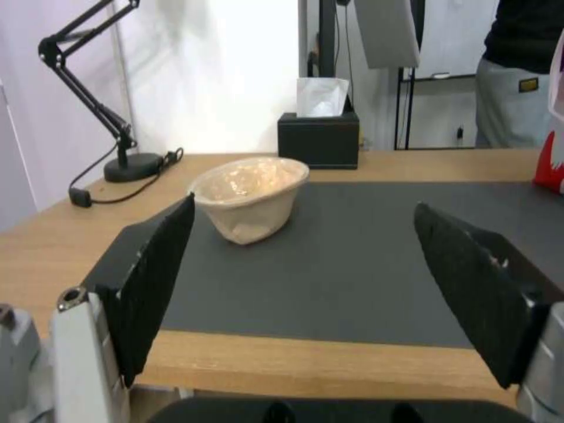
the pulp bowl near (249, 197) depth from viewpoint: 14.8 in.
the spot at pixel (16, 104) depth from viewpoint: 35.5 in.
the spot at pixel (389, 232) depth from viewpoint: 17.2 in.
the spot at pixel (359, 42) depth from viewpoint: 105.9 in.
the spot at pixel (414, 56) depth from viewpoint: 65.1 in.
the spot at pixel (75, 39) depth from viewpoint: 26.9 in.
